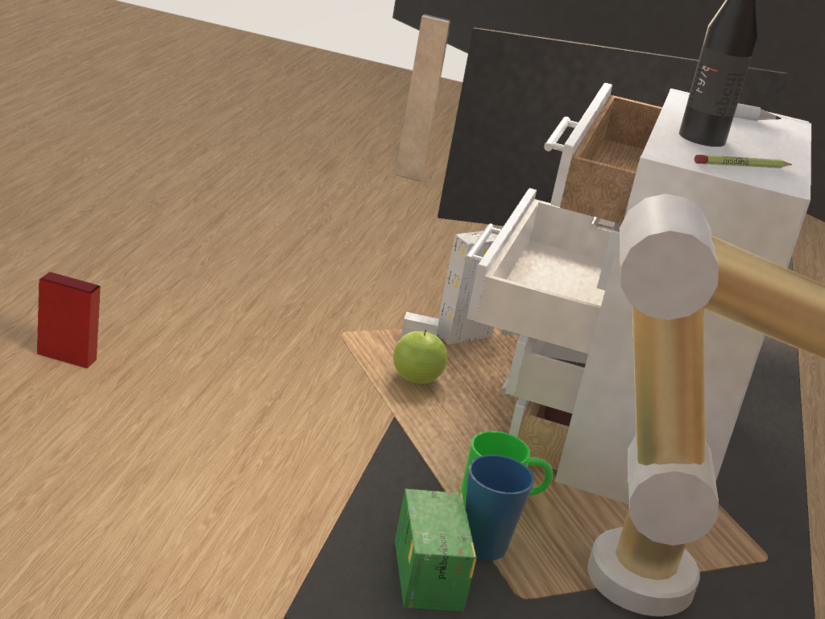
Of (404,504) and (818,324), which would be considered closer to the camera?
(818,324)

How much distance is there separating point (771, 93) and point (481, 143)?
0.478 m

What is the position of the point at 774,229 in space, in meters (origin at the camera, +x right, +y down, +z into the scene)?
(0.421, -0.093, 1.418)

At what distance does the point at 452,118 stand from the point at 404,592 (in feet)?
14.438

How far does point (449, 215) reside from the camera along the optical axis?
203.7 centimetres

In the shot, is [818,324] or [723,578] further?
[723,578]

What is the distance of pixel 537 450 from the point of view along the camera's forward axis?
1645 millimetres

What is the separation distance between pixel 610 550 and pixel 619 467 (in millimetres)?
163

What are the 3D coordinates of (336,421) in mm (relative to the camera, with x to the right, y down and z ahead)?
(-198, 291, 3177)

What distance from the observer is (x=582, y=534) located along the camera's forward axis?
1.543m

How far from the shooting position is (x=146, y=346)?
3.352 metres

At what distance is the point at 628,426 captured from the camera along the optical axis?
1575 mm

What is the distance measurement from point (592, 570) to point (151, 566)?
4.480 ft

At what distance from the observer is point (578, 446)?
1608 millimetres

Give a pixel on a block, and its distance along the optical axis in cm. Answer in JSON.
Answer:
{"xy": [419, 324], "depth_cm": 191.5}

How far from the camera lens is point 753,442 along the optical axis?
71.82 inches

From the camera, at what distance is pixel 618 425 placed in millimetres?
1579

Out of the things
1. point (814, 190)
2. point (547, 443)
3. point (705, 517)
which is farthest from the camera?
point (814, 190)

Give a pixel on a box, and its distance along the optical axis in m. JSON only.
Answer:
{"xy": [434, 550], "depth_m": 1.342}
